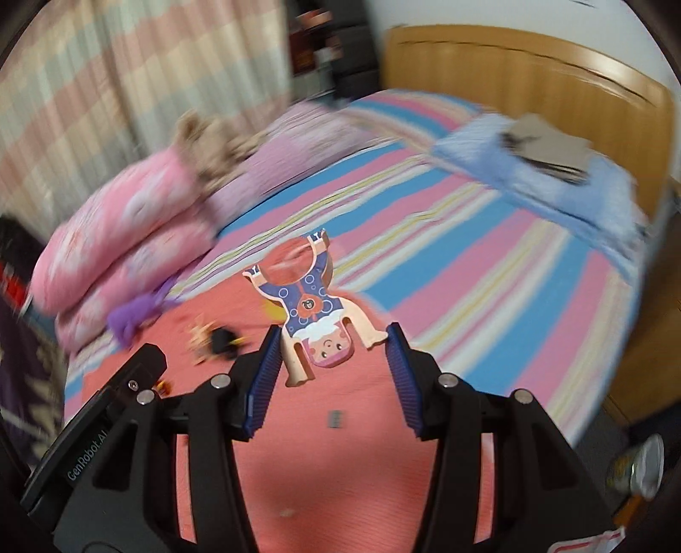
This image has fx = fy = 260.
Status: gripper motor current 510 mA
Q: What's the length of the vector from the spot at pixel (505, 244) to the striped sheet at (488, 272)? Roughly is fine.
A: 0.10 metres
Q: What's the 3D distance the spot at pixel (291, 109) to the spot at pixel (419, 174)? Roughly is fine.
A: 0.64 metres
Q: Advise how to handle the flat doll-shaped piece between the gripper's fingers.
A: Grip it gently by its flat body and avoid bending its thin arms and legs.
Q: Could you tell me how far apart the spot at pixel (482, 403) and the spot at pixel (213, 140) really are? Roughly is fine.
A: 0.87 metres
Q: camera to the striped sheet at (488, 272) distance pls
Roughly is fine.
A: 0.44 metres
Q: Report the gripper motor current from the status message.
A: 510 mA
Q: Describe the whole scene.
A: A gripper with two dark fingers is held over a bed with a striped sheet and a red cloth spread on it. A flat, doll-shaped piece is between the gripper's fingertips, and a few small items lie on the red cloth. Folded pink bedding, a plush toy and pillows are on the bed, with striped curtains behind.
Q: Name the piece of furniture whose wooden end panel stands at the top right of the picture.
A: A bed
